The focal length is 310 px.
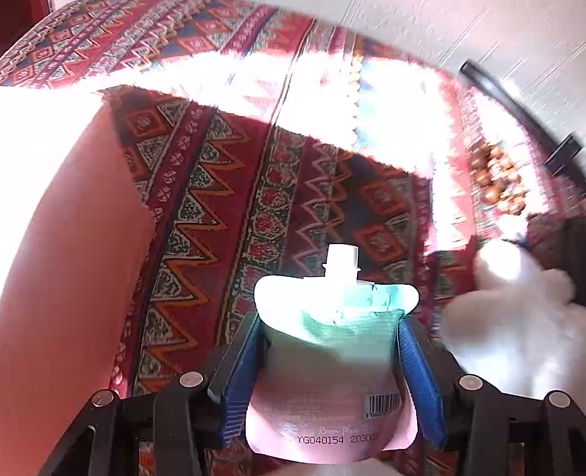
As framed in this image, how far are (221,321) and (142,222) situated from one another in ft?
0.259

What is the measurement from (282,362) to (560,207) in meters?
0.471

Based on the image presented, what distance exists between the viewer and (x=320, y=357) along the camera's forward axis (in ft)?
0.342

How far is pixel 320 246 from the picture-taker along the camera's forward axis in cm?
22.8

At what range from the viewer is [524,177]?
33.4 centimetres

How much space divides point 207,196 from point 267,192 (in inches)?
1.76

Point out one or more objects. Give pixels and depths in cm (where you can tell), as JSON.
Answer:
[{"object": "patterned red cloth", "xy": [237, 179], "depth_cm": 23.0}, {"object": "orange container wall", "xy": [58, 301]}, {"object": "spouted pouch", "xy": [333, 352], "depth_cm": 10.5}]

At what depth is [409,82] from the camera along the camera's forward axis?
0.331 meters

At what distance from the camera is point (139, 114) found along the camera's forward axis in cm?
22.9

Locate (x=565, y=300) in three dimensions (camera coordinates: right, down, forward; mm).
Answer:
(253, 60, 208)

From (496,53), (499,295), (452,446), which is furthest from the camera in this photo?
(496,53)

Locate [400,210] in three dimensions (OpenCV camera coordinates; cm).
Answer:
(9.2, -2.4, 25.7)

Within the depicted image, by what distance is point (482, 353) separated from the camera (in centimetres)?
18.7

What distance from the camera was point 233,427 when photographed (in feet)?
0.242

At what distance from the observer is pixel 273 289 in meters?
0.116

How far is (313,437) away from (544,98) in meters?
0.688

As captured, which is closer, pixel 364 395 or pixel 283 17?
pixel 364 395

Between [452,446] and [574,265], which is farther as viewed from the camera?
[574,265]
